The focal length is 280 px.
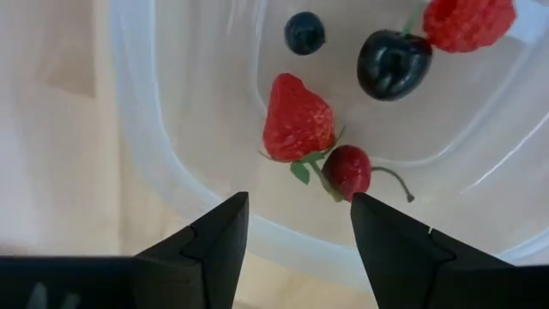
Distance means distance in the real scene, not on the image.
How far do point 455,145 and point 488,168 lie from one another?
2.1 centimetres

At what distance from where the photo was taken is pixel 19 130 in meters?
0.17

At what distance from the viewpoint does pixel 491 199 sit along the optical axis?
0.14 meters

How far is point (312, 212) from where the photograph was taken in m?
0.16

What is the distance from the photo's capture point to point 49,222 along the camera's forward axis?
0.20 metres

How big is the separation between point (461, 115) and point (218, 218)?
0.11 metres

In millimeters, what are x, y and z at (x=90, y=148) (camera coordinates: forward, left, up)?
(163, 110, 5)

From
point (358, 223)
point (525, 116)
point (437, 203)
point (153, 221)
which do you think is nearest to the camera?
point (358, 223)

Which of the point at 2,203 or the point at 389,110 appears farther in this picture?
the point at 2,203

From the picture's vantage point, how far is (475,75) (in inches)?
4.53

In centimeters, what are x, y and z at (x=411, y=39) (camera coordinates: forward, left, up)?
(9.5, -4.6, 4.1)

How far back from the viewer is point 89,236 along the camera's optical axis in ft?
0.66

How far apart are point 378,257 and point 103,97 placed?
0.15 metres

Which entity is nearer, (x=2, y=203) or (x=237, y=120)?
(x=237, y=120)

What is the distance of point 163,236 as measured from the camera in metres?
0.19

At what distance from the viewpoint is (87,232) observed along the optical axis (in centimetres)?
19.9

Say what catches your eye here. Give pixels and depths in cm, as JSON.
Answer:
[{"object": "tupperware", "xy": [171, 163], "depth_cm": 16.0}]

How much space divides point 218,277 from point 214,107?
0.301ft
